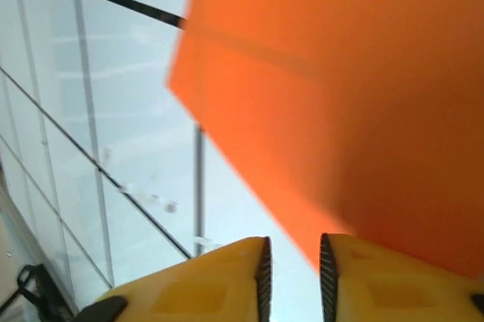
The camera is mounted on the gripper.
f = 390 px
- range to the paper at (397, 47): 7.7 centimeters.
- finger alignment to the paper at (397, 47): 2.0 centimeters to the right, 4.9 centimeters up.
